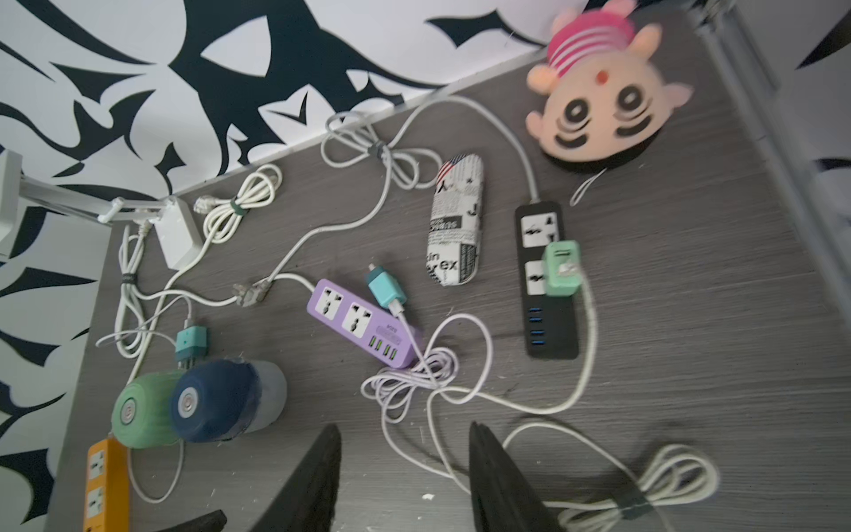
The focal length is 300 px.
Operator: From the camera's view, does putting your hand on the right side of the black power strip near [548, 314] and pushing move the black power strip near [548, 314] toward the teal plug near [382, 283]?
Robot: yes
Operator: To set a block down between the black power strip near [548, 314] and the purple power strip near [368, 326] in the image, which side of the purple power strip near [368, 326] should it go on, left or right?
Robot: right
